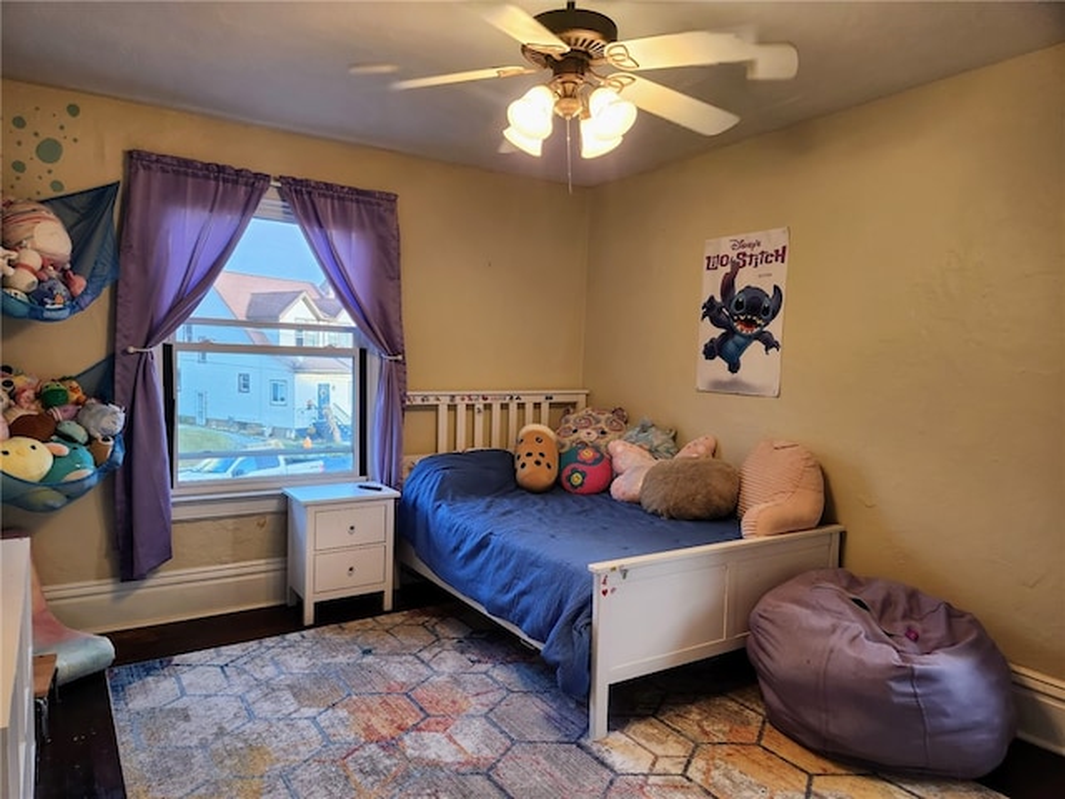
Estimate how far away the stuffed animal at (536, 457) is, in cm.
379.7
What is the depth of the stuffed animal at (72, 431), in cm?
277.9
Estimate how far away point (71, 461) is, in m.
2.701
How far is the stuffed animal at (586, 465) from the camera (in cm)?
378.5
